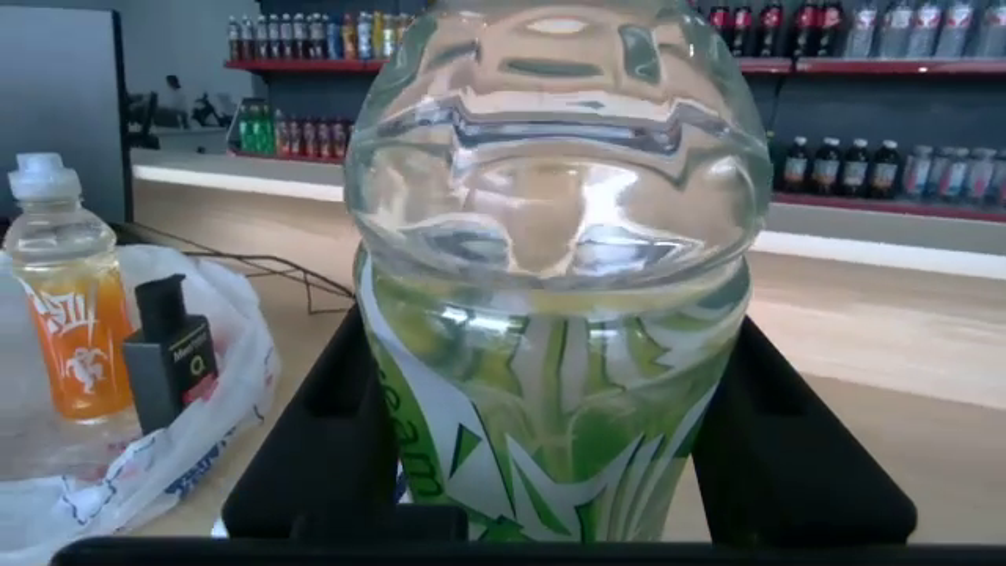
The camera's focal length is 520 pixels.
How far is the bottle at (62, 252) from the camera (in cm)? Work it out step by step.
True size: about 21.4 cm
Edges: (32, 154), (113, 413)
Size in the image = sqrt((113 - 32)^2 + (413 - 154)^2) = 271 px
Depth = focal length * true size / size in the image = 520 * 21.4 / 271 = 41.1 cm
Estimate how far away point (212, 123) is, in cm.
297.1
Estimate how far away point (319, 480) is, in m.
0.07
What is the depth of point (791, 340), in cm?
53.0
